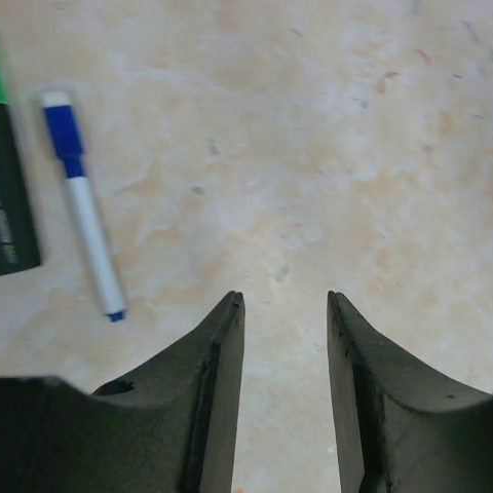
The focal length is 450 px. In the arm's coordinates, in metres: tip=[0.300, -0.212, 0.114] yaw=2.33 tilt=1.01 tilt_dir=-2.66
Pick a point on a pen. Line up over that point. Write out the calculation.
Pen: at (55, 100)
Where the gripper would land: (210, 295)
Gap right in the image ≈ -0.079 m
Gap up in the image ≈ 0.093 m
Image right, in the arm's axes = (cos(yaw), sin(yaw)) = (cos(2.33), sin(2.33)) = (-0.688, 0.725)
Image up, in the arm's axes = (-sin(yaw), cos(yaw)) = (-0.725, -0.688)
Move = gap right × image right + gap up × image up = -0.079 × (-0.688, 0.725) + 0.093 × (-0.725, -0.688) = (-0.013, -0.121) m
Goal = tip + move = (0.300, -0.212) + (-0.013, -0.121) = (0.287, -0.333) m
Distance to move = √((-0.013)² + (-0.121)²) = 0.122 m
Lined up before moving (within 0.02 m)? 0.122 ≥ 0.02, so no
